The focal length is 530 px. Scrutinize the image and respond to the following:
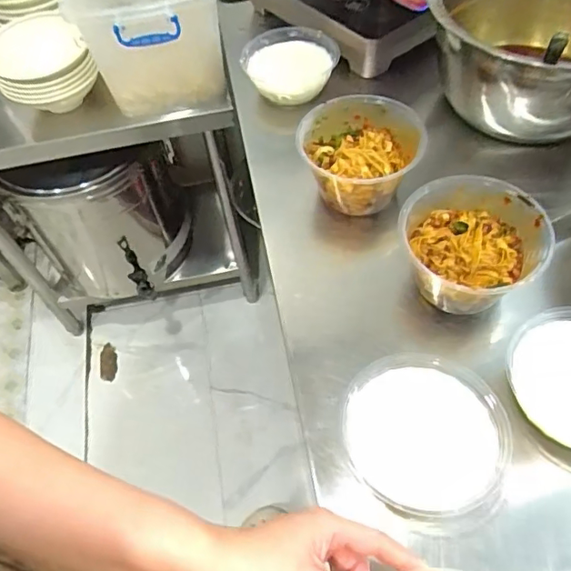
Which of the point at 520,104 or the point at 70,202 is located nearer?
the point at 520,104

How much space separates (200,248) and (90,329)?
0.389 metres

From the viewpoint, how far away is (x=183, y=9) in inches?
30.24

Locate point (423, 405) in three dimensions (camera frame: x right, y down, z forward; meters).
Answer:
(0.123, 0.107, 0.470)

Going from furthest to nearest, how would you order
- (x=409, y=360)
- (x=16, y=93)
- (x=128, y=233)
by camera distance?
(x=128, y=233)
(x=16, y=93)
(x=409, y=360)

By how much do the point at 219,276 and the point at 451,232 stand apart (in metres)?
0.939

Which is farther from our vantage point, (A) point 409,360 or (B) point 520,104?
(B) point 520,104

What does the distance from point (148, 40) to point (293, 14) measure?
8.99 inches

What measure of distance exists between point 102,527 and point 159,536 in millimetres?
33

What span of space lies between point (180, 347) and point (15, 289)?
581mm

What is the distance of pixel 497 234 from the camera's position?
21.67 inches

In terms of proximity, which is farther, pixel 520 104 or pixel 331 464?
pixel 520 104

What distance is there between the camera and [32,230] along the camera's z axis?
119.5 cm

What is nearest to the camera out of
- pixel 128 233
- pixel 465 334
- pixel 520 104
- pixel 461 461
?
pixel 461 461

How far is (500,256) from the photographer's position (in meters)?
0.535

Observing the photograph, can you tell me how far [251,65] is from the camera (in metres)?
0.769

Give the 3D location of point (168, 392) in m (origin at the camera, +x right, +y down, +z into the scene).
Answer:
(-0.321, 0.294, 1.452)

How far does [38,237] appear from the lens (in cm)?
120.5

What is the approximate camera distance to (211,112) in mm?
937

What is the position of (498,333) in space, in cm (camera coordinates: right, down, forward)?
(23.2, 5.2, 57.3)

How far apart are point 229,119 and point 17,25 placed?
0.434m

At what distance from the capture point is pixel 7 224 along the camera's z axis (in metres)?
1.164

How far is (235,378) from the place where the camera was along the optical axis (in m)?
1.434
